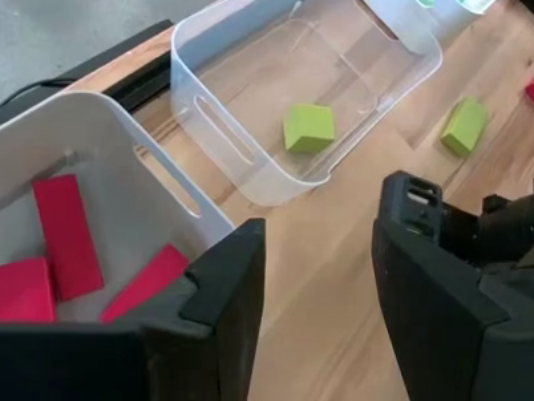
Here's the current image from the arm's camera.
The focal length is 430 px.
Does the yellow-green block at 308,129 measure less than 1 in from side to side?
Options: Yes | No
No
